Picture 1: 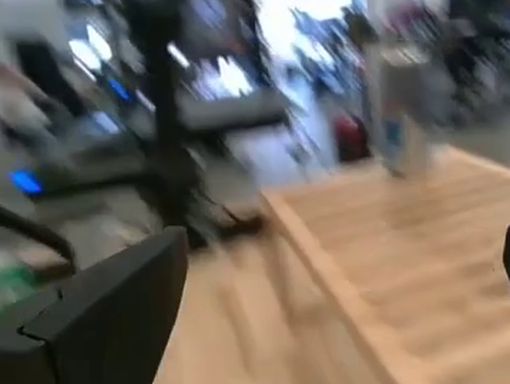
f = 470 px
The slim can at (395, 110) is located 40.1 cm from the end effector's fingertips.
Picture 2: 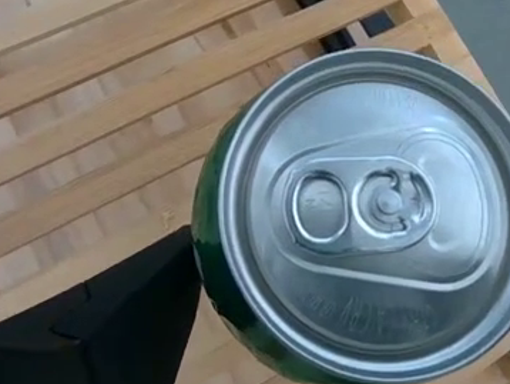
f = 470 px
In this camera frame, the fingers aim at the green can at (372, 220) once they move up.
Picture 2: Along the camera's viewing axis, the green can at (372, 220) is 7.8 cm out.
